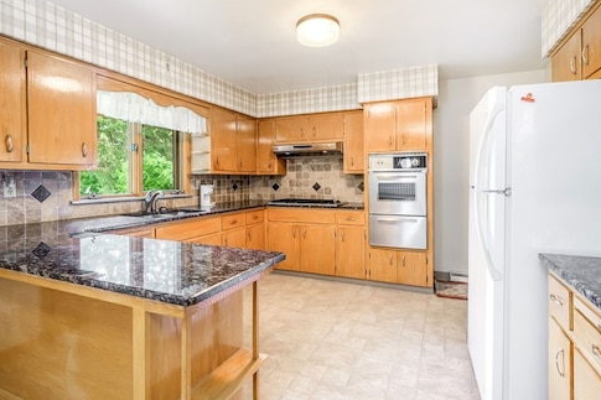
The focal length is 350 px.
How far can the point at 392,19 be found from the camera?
2.67 metres

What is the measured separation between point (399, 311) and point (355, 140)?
2.14 m

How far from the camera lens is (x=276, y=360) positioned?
2.37m

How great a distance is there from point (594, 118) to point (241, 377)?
1.83m

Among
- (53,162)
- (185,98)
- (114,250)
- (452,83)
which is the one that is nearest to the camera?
(114,250)

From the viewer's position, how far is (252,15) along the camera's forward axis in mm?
2533

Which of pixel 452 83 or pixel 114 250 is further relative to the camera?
pixel 452 83

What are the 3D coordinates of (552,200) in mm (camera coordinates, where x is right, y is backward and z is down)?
(1102, -1601, 2)

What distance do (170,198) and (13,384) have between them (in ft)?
7.40

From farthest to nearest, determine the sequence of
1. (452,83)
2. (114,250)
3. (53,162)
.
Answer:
(452,83), (53,162), (114,250)

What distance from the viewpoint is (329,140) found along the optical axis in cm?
456

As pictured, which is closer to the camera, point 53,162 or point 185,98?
point 53,162

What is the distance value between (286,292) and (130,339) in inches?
102

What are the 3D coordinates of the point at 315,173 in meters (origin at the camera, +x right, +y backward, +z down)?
(0.20, -5.03, -0.37)

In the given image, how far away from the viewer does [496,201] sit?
171cm

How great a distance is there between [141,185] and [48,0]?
1.67 m

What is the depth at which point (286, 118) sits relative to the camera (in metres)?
4.83

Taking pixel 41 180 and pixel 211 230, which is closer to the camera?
pixel 41 180

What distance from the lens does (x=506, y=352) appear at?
5.61 feet

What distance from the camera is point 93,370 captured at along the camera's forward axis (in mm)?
1463

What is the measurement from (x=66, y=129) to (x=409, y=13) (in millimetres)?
2592

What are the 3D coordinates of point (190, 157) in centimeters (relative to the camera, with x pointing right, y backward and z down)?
(-134, -411, -50)

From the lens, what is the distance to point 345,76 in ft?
13.4
